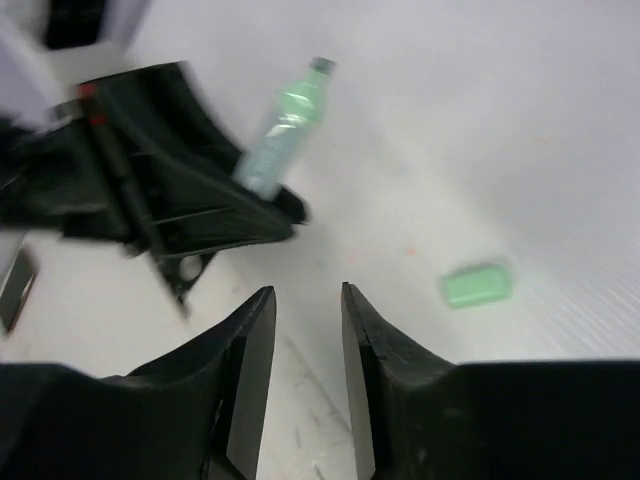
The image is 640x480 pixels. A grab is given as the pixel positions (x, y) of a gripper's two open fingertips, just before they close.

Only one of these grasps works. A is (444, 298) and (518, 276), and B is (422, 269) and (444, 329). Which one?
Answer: A

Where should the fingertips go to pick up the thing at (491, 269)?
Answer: [[468, 254], [489, 319]]

